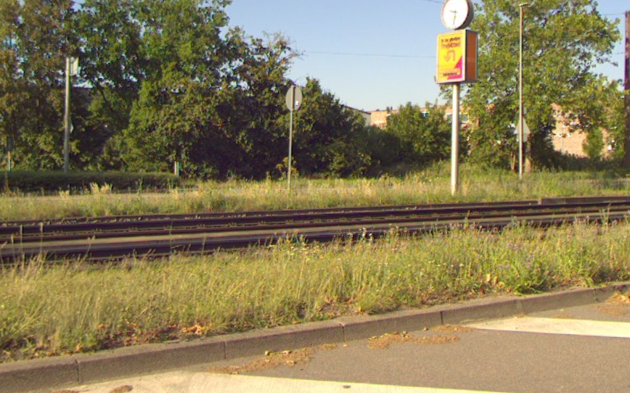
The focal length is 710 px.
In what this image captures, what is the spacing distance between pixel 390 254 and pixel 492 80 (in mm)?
43372

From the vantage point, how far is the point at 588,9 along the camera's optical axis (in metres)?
48.5

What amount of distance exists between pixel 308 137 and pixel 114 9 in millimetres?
15298

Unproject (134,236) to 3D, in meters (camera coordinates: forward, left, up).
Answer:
(9.96, 2.56, -0.55)

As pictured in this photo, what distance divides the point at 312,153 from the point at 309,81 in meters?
4.66

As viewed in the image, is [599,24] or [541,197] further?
[599,24]

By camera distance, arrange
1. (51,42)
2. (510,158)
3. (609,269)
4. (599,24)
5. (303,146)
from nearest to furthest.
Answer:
(609,269)
(51,42)
(303,146)
(599,24)
(510,158)

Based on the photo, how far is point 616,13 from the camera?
47172 millimetres

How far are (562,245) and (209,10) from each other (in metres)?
42.4

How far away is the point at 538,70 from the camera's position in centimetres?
4863

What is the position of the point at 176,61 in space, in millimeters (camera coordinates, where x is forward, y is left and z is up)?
(45263, 9040, 8406)

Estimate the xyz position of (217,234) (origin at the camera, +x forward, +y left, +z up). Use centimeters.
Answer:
(1071, 149, -55)

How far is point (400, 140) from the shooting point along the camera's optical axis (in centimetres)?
5275

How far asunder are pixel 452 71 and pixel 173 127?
23.1 metres

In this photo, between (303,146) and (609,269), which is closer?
(609,269)

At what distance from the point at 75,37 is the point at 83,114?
4.65 metres

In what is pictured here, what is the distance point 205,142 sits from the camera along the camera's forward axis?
41.9m

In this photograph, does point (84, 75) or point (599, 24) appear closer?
point (84, 75)

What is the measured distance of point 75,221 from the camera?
1188cm

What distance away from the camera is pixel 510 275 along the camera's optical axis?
267 inches

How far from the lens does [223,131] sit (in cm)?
4244

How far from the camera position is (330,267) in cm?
616

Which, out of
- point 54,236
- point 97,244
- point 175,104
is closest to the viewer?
point 97,244
